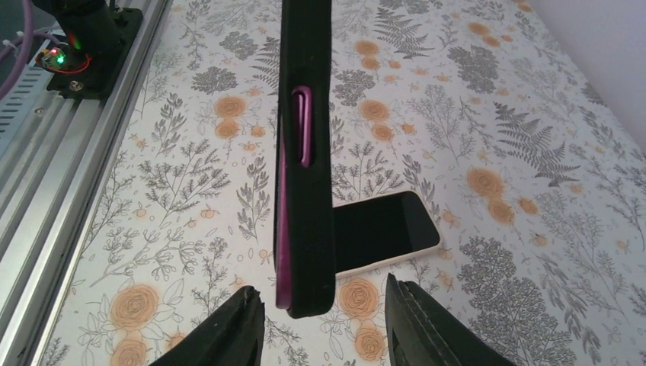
Give the depth of the phone case located at <306, 152> relative to the camera.
7.9 centimetres.

Estimate depth: the table located at <152, 191>.
35.4 centimetres.

Need to know if the surface at <114, 43> is further from the camera than the surface at <516, 216>.
Yes.

closest to cam between the surface at <521, 54> and the surface at <565, 201>?
The surface at <565, 201>.

Let me know whether the surface at <161, 173> is farther from the camera than 74 centimetres.
No.

